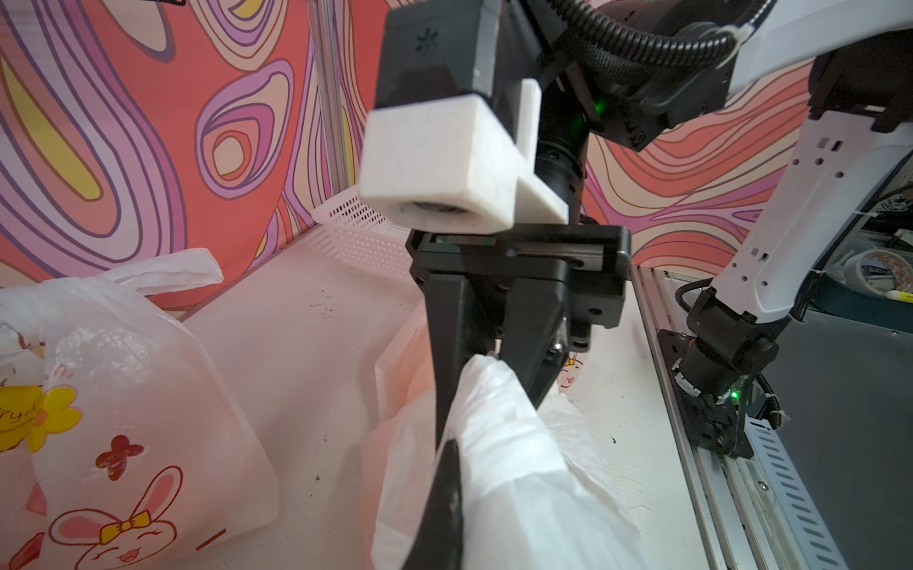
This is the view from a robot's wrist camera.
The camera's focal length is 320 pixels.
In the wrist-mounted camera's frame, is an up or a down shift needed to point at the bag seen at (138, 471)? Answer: Move the hand down.
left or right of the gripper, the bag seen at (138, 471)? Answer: Left!
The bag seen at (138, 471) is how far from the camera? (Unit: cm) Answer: 23.2 centimeters.
